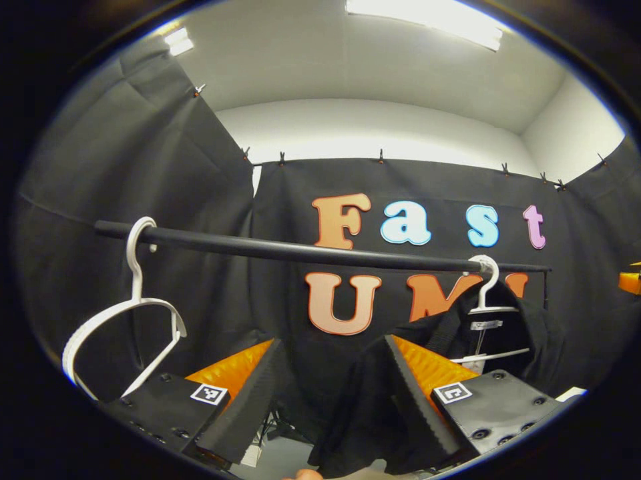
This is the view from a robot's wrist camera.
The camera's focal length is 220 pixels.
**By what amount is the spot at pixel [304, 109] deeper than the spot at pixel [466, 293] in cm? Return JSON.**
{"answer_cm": 160.3}

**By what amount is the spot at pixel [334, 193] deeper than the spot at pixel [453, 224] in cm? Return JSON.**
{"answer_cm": 18.6}

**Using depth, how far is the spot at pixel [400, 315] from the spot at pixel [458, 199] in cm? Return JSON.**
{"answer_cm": 70.9}

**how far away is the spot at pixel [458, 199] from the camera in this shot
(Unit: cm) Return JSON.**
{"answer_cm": 90.4}

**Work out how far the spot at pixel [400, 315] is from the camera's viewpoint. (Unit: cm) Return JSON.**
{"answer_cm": 82.3}

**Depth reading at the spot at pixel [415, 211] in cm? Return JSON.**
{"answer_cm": 94.4}

